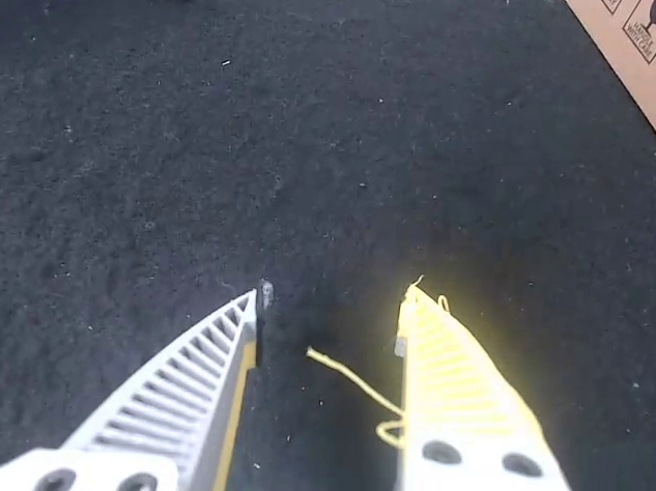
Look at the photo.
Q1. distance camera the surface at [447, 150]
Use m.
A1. 0.190 meters

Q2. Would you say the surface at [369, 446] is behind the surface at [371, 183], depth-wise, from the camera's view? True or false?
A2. False

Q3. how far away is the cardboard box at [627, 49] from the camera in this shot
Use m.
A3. 0.193 meters

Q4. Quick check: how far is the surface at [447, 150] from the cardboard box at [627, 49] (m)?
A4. 0.085 meters

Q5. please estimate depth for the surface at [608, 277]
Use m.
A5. 0.166 meters

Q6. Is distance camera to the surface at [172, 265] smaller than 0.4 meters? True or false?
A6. True

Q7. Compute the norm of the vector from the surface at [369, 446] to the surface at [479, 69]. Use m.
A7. 0.162 meters

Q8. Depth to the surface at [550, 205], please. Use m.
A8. 0.179 meters

